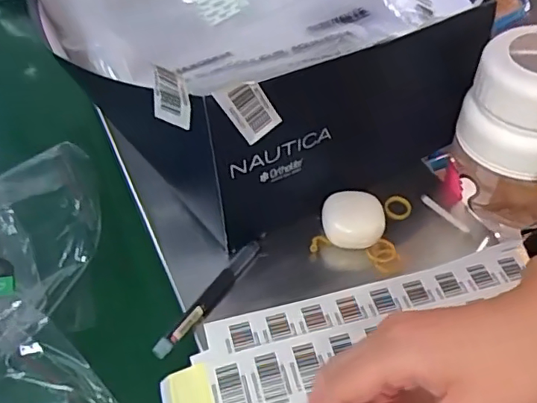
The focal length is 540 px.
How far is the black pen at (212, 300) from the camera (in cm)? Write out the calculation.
Opposite edges: (258, 243), (157, 357)
True size parallel to the image plane ≈ 10.6 cm
Size in pixels = √((258 - 157)² + (357 - 243)²) = 152 px
Distance = focal length × true size / size in pixels = 540 × 10.6 / 152 = 37.7 cm
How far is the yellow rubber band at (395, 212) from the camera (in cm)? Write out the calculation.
Opposite edges: (384, 207), (412, 207)
True size parallel to the image plane ≈ 2.3 cm
Size in pixels = 412 - 384 = 28 px
Distance = focal length × true size / size in pixels = 540 × 2.3 / 28 = 44.4 cm
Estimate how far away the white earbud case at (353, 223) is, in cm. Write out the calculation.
Opposite edges: (321, 219), (385, 219)
True size parallel to the image plane ≈ 5.0 cm
Size in pixels = 385 - 321 = 64 px
Distance = focal length × true size / size in pixels = 540 × 5.0 / 64 = 42.2 cm
